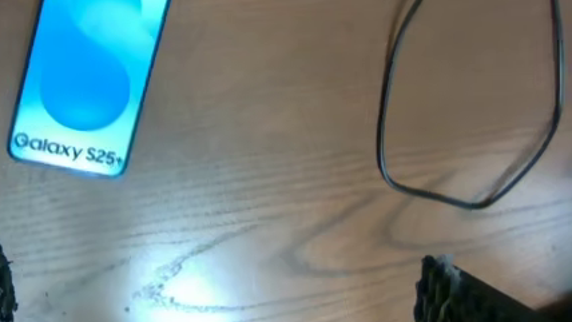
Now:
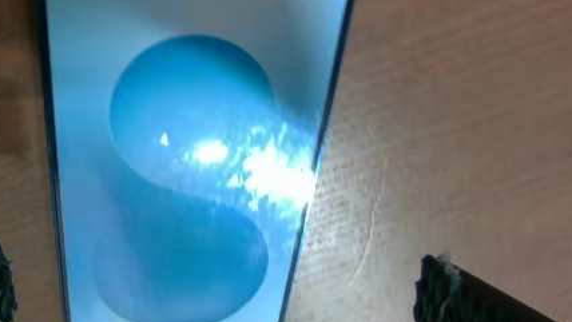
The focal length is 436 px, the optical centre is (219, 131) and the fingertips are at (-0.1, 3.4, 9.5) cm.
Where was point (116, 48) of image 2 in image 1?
out of view
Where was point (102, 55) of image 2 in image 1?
out of view
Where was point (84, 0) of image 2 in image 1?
out of view
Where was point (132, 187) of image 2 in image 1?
[74, 34]
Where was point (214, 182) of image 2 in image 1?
[111, 41]
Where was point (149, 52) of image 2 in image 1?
out of view
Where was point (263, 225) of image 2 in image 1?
[130, 75]
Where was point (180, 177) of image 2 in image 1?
[97, 34]
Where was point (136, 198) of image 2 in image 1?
[74, 40]
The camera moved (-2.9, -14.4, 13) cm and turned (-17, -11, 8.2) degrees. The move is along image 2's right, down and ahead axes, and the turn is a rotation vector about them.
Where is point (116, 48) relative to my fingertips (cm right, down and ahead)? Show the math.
In image 1: out of view, so can't triangulate
Depth: about 10.4 cm
Right of the camera = (x - centre x) * depth / focal length = (116 - 219) * 10.4 / 436 = -2.5 cm
Down from the camera = (y - centre y) * depth / focal length = (48 - 131) * 10.4 / 436 = -2.0 cm
Offset = (right, down, depth) - fingertips = (-2.5, -2.0, 10.4) - (-0.1, 3.4, 9.5) = (-2.4, -5.4, 0.9) cm
Would closing now pinch that exact spot? no
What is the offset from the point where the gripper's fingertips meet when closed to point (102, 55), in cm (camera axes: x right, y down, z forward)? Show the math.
In image 1: out of view, so can't triangulate
Depth: about 10.5 cm
Right of the camera = (x - centre x) * depth / focal length = (102 - 219) * 10.5 / 436 = -2.8 cm
Down from the camera = (y - centre y) * depth / focal length = (55 - 131) * 10.5 / 436 = -1.8 cm
Offset = (right, down, depth) - fingertips = (-2.8, -1.8, 10.5) - (-0.1, 3.4, 9.5) = (-2.7, -5.2, 1.0) cm
Would closing now pinch that exact spot? no
